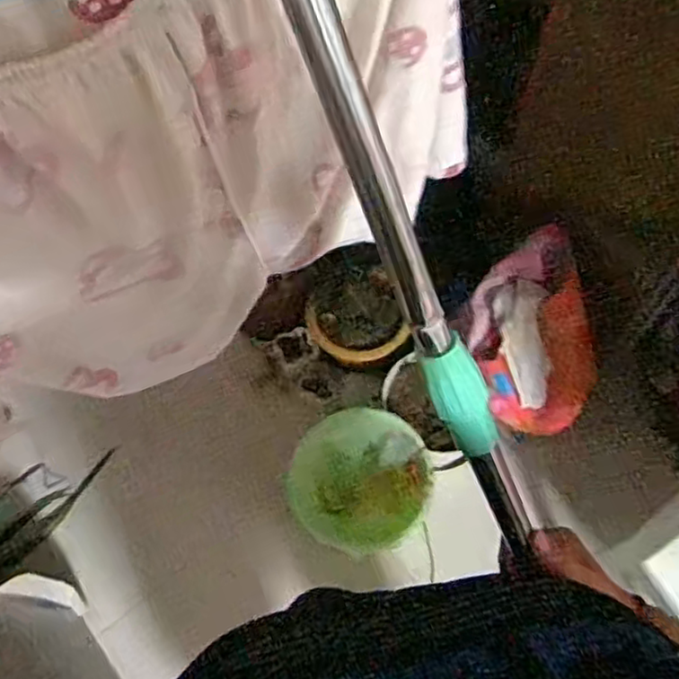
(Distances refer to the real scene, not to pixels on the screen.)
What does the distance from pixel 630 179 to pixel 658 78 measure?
0.590ft

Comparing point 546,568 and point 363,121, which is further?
point 546,568

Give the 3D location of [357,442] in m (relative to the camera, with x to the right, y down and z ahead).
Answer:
(0.036, 0.214, 1.431)

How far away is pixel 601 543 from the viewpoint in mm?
1424

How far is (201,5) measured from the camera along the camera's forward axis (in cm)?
32.6

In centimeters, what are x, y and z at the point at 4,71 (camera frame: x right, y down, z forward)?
(-15.3, -12.3, 31.5)

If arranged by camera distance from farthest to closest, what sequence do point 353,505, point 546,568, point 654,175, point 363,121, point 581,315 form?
point 353,505, point 581,315, point 654,175, point 546,568, point 363,121

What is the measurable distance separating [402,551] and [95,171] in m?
1.167

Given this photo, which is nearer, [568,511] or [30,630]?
[30,630]

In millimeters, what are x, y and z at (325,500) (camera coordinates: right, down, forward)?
(-29, 330, 1406)

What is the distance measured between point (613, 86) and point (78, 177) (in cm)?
93.0

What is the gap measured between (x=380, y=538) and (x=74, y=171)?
1152 millimetres

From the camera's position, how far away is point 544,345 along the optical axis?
4.126 ft

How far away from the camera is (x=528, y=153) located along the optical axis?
1.217 m

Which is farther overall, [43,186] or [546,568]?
[546,568]

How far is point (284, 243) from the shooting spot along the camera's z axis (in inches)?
21.10

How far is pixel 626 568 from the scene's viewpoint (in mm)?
1264

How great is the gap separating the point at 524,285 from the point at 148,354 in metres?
0.772

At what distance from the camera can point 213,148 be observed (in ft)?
1.401

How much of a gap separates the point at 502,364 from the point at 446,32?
86.6 cm

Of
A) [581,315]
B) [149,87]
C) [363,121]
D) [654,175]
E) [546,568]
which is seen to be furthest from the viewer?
[581,315]

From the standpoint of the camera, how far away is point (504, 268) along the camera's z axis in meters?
1.223

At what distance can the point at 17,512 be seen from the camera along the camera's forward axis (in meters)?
1.500
